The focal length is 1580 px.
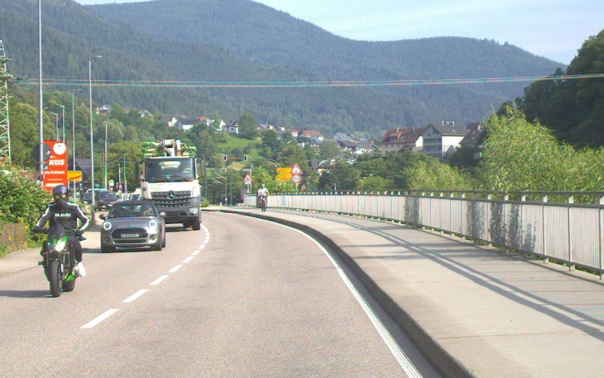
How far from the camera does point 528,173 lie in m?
29.7

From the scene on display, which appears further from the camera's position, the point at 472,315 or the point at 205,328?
the point at 205,328

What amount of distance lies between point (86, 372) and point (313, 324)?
506 cm

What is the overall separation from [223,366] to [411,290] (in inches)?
286

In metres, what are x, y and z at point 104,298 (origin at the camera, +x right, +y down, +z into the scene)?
(-2.90, 1.59, 23.22)

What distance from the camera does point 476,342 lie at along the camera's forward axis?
13.9 metres

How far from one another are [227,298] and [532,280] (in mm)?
4332

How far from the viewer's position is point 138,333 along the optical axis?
1719 centimetres

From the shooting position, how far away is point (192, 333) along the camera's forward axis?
56.4ft

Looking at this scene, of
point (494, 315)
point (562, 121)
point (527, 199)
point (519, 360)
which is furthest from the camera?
point (562, 121)

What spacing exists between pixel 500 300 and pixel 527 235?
1177cm

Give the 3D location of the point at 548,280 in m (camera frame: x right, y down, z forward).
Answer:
(3.36, 1.24, 21.57)

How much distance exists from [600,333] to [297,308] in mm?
6878

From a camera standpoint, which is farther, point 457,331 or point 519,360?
point 457,331

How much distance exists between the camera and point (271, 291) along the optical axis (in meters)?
24.1

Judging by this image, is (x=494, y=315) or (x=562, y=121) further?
(x=562, y=121)

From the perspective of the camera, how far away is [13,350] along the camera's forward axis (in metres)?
15.4

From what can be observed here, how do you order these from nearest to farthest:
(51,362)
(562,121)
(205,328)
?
(51,362)
(205,328)
(562,121)

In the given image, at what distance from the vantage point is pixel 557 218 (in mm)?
26448

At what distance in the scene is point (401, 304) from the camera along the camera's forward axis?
1976 centimetres

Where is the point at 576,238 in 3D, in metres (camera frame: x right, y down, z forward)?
(4.26, 0.77, 24.57)

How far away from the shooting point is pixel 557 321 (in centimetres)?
1538

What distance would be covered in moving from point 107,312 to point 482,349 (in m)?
7.86
